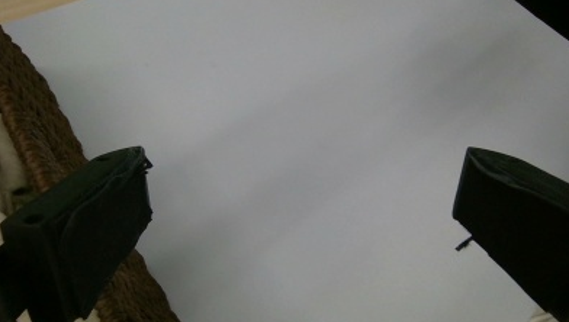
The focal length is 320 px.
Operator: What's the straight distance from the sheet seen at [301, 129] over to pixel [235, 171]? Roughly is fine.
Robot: Around 8cm.
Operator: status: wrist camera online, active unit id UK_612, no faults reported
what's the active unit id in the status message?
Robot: The active unit id is UK_612.
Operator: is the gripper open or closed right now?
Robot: The gripper is open.
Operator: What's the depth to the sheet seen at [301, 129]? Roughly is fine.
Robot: Around 30cm.
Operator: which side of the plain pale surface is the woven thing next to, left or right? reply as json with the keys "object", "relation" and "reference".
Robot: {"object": "woven thing", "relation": "left of", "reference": "plain pale surface"}
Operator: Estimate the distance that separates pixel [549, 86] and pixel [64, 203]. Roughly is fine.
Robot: Around 50cm.
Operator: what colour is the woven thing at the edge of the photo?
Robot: It's brown.
